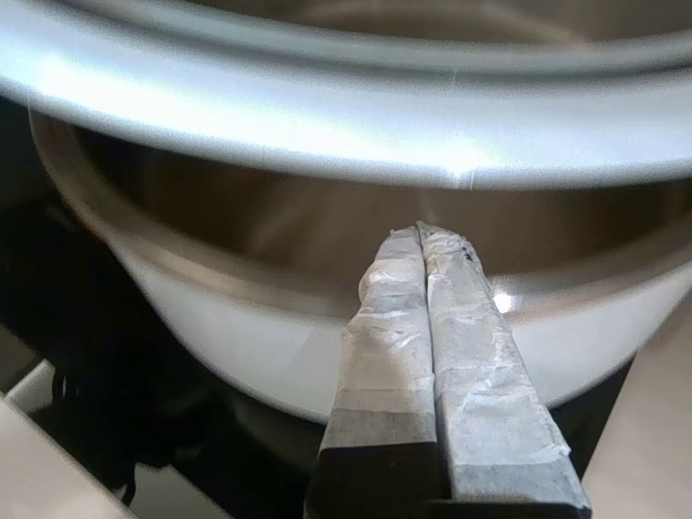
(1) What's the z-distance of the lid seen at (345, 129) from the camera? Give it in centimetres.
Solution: 10.4
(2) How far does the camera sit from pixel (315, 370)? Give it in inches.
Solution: 7.2
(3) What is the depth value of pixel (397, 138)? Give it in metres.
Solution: 0.103
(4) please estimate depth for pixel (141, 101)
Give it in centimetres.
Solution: 10.9
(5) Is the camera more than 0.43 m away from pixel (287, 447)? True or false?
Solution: False
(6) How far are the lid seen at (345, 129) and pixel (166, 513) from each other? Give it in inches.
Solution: 7.4
